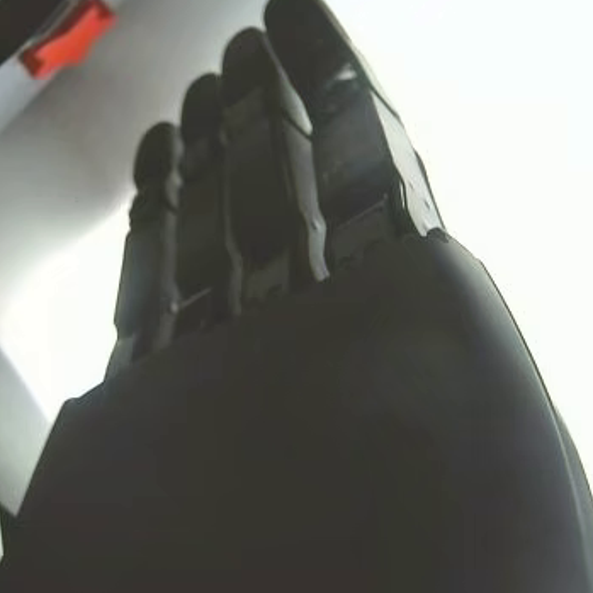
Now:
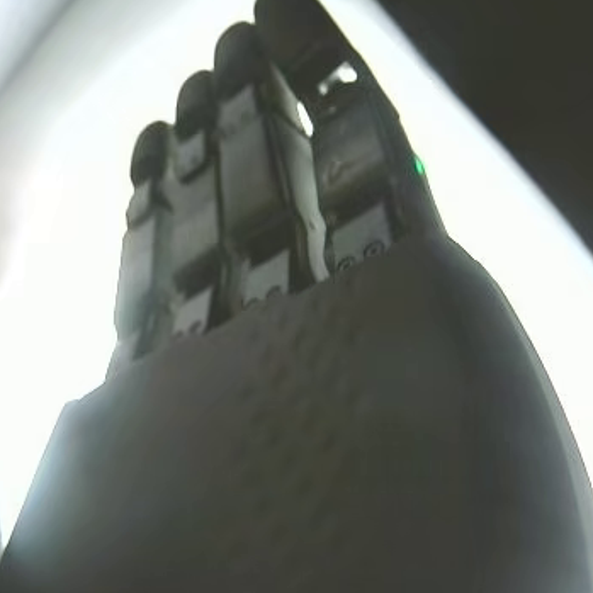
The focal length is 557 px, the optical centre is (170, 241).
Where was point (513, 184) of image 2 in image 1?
out of view
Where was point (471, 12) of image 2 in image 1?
out of view
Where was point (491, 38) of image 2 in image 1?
out of view
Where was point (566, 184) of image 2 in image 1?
out of view
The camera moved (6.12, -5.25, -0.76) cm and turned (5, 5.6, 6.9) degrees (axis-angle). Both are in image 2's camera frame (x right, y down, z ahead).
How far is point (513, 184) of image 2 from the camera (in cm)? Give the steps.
Same point in image 1: out of view, so can't triangulate
Depth by eye ≈ 37.8 cm
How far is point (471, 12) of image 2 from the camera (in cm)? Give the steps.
Same point in image 1: out of view, so can't triangulate
Depth by eye ≈ 39.7 cm
